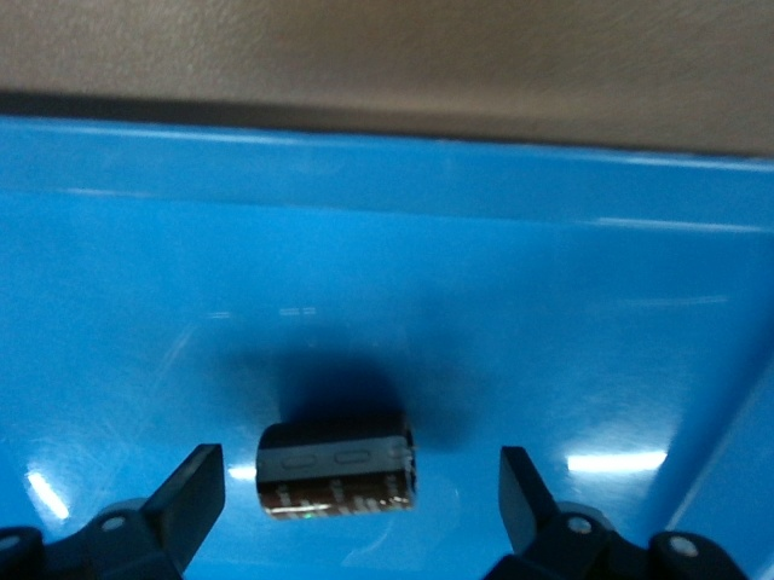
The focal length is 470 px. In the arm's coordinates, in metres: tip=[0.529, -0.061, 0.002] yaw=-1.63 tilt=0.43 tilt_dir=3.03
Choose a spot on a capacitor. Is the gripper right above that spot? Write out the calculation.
Capacitor: pixel (339, 467)
Going straight down, the gripper lands at: (361, 472)
Error right in the image ≈ -0.004 m
Error up in the image ≈ 0.021 m
Image right, in the arm's axes = (cos(yaw), sin(yaw)) = (cos(-1.63), sin(-1.63)) = (-0.059, -0.998)
Image up, in the arm's axes = (-sin(yaw), cos(yaw)) = (0.998, -0.059)
Move = error right × image right + error up × image up = -0.004 × (-0.059, -0.998) + 0.021 × (0.998, -0.059) = (0.021, 0.003) m
Target = tip + move = (0.529, -0.061) + (0.021, 0.003) = (0.550, -0.058) m
Distance to move = √(0.021² + 0.003²) = 0.021 m
Lined up (within 0.02 m)? 0.021 ≥ 0.02, so no
